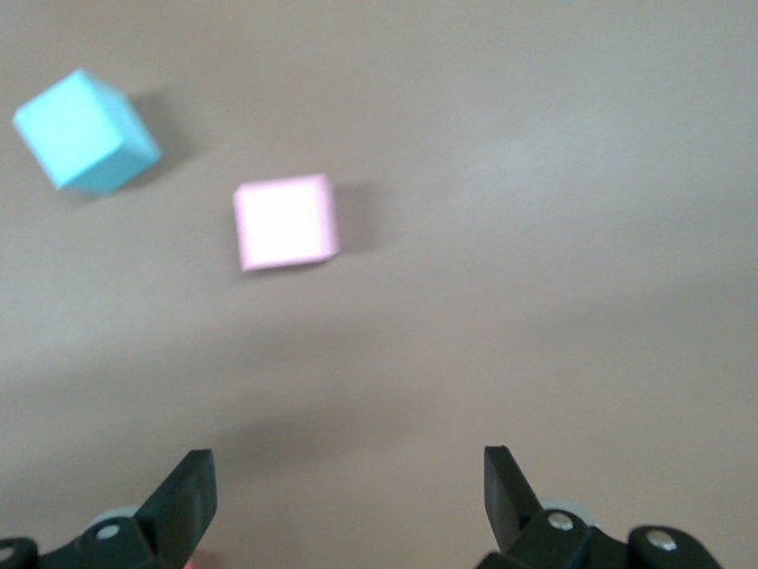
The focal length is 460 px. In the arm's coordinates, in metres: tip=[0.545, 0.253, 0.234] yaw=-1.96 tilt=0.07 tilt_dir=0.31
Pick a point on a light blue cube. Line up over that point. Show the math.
Light blue cube: at (79, 127)
Going straight down, the gripper lands at: (379, 337)
Error right in the picture ≈ -0.215 m
Error up in the picture ≈ 0.168 m
Picture right, in the arm's axes = (cos(yaw), sin(yaw)) = (cos(-1.96), sin(-1.96)) = (-0.379, -0.925)
Picture up, in the arm's axes = (-sin(yaw), cos(yaw)) = (0.925, -0.379)
Move = error right * picture right + error up * picture up = -0.215 * (-0.379, -0.925) + 0.168 * (0.925, -0.379) = (0.237, 0.135) m
New position = tip + move = (0.545, 0.253) + (0.237, 0.135) = (0.782, 0.388) m
Distance to move = sqrt(0.237^2 + 0.135^2) = 0.273 m
Lined up before moving (within 0.02 m)? 0.273 >= 0.02, so no
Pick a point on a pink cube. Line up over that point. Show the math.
Pink cube: at (286, 216)
Going straight down, the gripper lands at: (379, 337)
Error right in the picture ≈ -0.065 m
Error up in the picture ≈ 0.101 m
Picture right, in the arm's axes = (cos(yaw), sin(yaw)) = (cos(-1.96), sin(-1.96)) = (-0.379, -0.925)
Picture up, in the arm's axes = (-sin(yaw), cos(yaw)) = (0.925, -0.379)
Move = error right * picture right + error up * picture up = -0.065 * (-0.379, -0.925) + 0.101 * (0.925, -0.379) = (0.118, 0.022) m
New position = tip + move = (0.545, 0.253) + (0.118, 0.022) = (0.663, 0.275) m
Distance to move = sqrt(0.118^2 + 0.022^2) = 0.120 m
Lined up before moving (within 0.02 m)? 0.120 >= 0.02, so no
